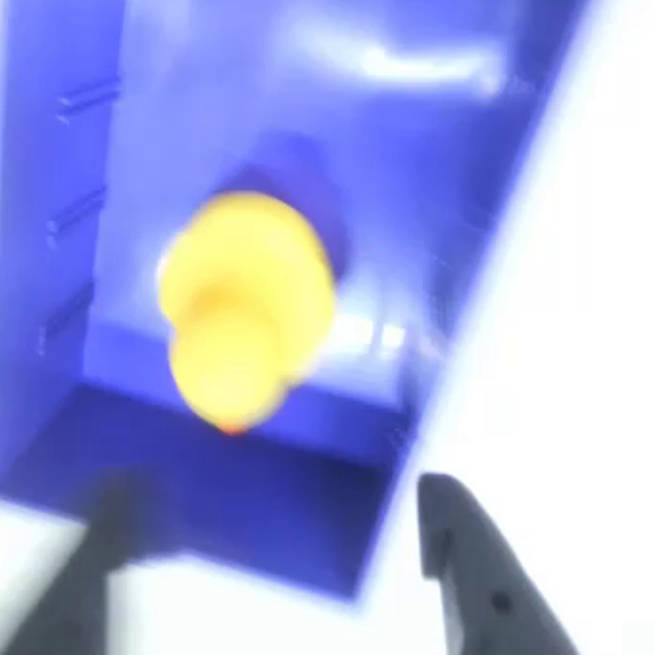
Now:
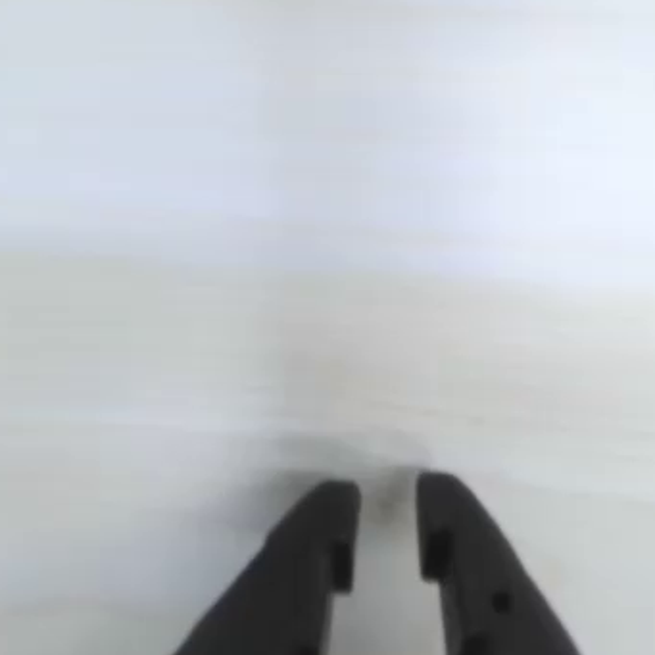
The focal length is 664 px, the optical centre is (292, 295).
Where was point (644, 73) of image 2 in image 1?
out of view
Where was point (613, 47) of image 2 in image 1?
out of view
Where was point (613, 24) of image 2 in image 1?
out of view
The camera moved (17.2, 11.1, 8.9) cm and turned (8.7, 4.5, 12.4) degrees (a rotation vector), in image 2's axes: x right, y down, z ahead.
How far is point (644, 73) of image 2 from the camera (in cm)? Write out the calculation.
Same point in image 1: out of view, so can't triangulate
Depth ≈ 13.2 cm
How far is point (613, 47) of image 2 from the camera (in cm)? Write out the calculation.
Same point in image 1: out of view, so can't triangulate
Depth ≈ 13.2 cm
